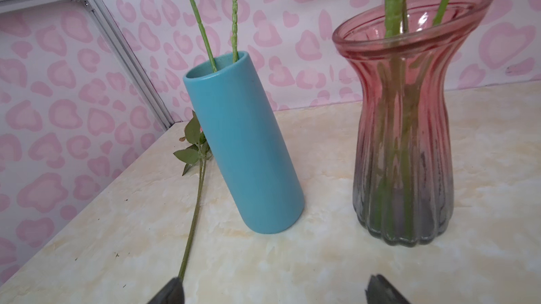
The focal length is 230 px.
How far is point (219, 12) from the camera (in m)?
0.545
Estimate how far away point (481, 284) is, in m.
0.213
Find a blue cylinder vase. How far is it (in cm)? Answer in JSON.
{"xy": [230, 102], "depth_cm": 21.9}
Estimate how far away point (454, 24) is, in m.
0.129
